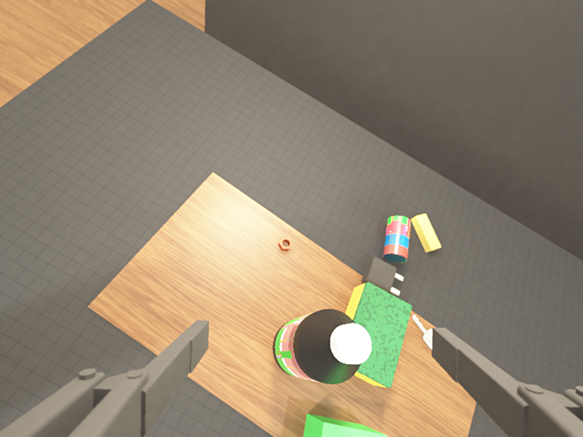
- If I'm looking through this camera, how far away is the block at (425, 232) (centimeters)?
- approx. 49.4 centimeters
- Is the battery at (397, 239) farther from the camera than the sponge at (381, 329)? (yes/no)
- yes
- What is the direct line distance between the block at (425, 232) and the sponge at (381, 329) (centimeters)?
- approx. 18.0 centimeters
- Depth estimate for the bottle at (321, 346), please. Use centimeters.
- approx. 27.2 centimeters
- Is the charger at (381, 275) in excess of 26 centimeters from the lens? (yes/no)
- yes
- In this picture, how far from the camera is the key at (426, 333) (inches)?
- approx. 17.5 inches
